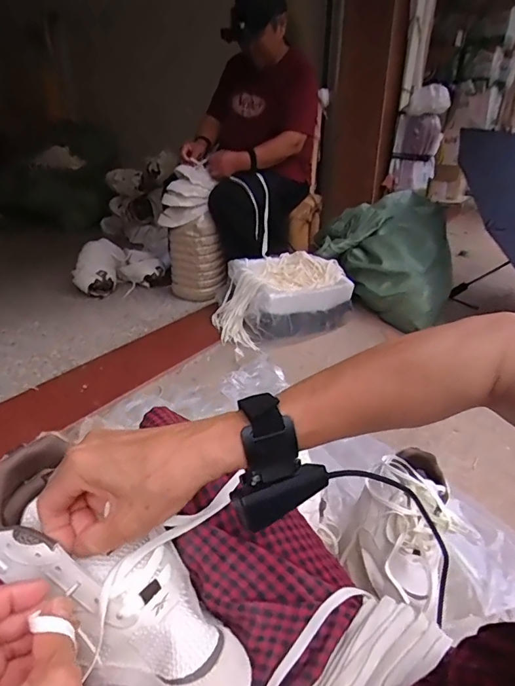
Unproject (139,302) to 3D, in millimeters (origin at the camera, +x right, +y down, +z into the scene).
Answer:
(-412, -141, 1589)

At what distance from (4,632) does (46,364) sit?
105.9 centimetres

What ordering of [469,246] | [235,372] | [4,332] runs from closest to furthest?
[235,372] < [4,332] < [469,246]

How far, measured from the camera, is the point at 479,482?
3.359ft

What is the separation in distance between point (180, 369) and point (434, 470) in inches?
28.75

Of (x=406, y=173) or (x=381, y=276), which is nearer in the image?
(x=381, y=276)

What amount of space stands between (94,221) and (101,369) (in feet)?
5.207

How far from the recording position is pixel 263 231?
1.520 metres

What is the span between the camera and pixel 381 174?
73.53 inches

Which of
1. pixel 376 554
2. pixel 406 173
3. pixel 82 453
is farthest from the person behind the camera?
pixel 406 173

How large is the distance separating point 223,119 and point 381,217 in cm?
65.3

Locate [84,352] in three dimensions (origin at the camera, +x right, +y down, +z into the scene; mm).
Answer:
(-498, 27, 1302)

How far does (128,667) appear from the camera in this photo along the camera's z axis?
314 mm

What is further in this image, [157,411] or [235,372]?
[235,372]

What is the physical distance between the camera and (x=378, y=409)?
1.013 feet

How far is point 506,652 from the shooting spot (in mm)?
261

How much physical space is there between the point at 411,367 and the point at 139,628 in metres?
0.260

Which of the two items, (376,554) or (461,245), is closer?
(376,554)

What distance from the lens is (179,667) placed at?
0.984 ft

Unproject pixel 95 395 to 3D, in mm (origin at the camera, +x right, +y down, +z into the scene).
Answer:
(-397, 129, 1110)

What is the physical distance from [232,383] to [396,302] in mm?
688

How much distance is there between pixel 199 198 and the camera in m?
1.455

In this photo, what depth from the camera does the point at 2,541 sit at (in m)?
0.320
